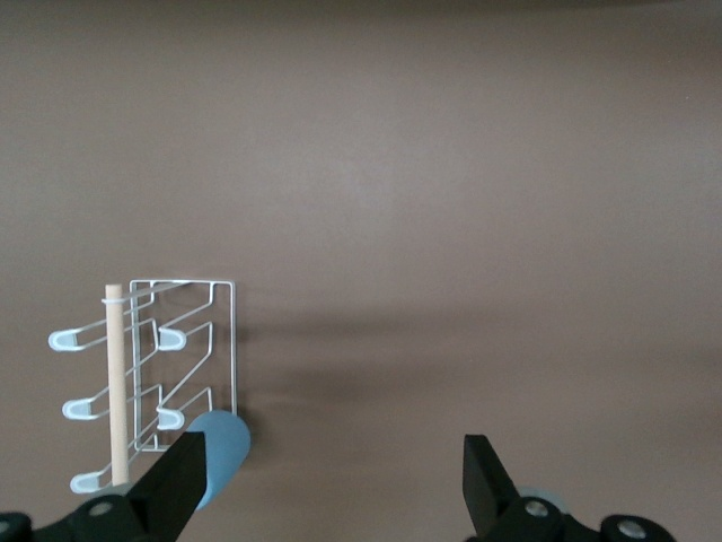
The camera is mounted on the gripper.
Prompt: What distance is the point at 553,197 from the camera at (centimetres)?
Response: I'd estimate 55.6 centimeters.

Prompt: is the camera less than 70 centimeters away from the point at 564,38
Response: yes

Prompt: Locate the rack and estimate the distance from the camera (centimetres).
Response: 186,361, 57.0 centimeters

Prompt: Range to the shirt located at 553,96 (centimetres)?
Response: No shirt in view, so I can't say.

